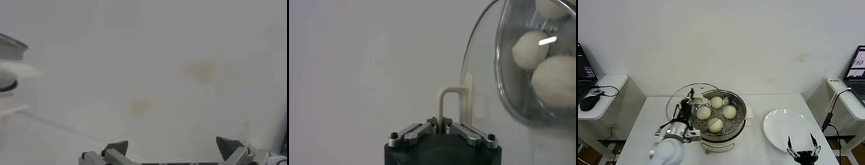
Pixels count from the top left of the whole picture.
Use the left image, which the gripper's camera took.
Quick sanity check: pixel (81, 122) more than 40 centimeters out from the camera? Answer yes or no.
Answer:
yes
Quick sanity check: pixel (234, 130) more than 30 centimeters out from the camera? Answer yes or no.
Answer:
yes
Quick sanity check: pixel (140, 114) more than 100 centimeters out from the camera? Answer yes or no.
Answer:
no
Quick sanity check: pixel (183, 23) more than 30 centimeters out from the camera? Answer yes or no.
Answer:
yes
Quick sanity check: pixel (48, 145) more than 80 centimeters out from the camera? Answer yes or no.
Answer:
no
